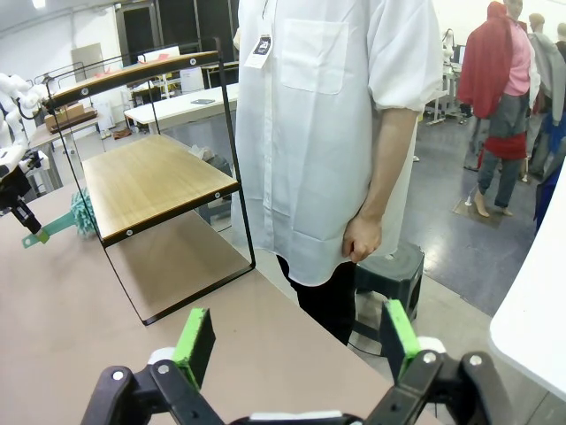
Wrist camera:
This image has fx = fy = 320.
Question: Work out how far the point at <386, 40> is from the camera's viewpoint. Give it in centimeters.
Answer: Estimated at 43.3cm.

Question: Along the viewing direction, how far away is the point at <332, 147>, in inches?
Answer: 21.6in, roughly.

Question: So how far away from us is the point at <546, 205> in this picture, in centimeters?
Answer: It's roughly 145.2cm from the lens.

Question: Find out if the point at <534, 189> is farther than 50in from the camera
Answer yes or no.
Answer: yes

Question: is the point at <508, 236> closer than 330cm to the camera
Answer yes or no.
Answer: yes

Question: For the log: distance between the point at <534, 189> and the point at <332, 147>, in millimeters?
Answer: It's about 2705mm.

